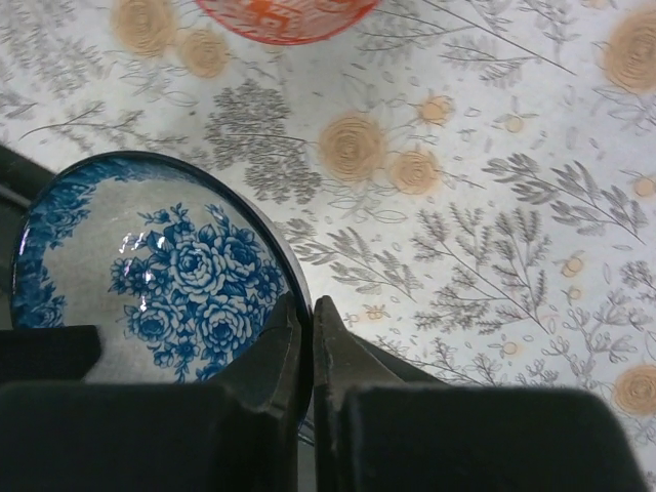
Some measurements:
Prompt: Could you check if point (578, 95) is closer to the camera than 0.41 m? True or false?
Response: True

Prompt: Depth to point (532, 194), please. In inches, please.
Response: About 11.0 in

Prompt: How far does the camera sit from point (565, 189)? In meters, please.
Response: About 0.277 m

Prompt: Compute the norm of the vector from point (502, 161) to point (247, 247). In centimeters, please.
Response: About 17.9 cm

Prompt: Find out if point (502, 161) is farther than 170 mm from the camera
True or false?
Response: True

